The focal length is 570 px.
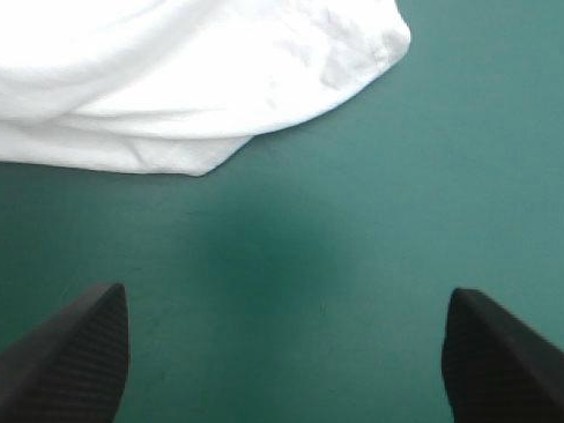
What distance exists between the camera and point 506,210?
0.27m

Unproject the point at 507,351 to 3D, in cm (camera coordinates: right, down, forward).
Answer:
(3.6, 2.3, 9.5)

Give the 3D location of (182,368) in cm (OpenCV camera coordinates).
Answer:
(-4.4, 6.9, 26.0)

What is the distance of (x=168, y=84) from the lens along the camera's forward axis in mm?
248

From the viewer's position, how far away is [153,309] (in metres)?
0.26

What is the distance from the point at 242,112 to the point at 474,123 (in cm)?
10.9

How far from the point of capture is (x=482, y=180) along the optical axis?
0.872 ft

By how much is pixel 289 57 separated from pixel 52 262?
0.14m

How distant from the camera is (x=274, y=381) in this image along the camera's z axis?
0.26 meters

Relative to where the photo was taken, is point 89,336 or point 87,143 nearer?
point 89,336

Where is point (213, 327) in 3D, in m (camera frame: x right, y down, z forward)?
(-0.031, 0.052, 0.260)

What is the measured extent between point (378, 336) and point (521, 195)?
0.306ft

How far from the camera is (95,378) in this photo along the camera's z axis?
0.11 meters

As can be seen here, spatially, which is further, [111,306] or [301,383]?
[301,383]

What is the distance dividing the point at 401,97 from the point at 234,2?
0.09 metres

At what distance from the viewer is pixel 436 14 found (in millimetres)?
265

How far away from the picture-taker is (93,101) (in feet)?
0.80

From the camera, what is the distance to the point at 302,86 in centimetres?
25.0

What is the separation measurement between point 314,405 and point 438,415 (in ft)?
0.18

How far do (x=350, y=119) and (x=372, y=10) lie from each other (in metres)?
0.05
